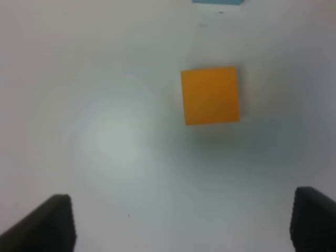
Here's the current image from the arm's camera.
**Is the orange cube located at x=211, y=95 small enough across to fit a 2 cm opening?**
no

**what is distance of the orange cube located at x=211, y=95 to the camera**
approximately 23.7 cm

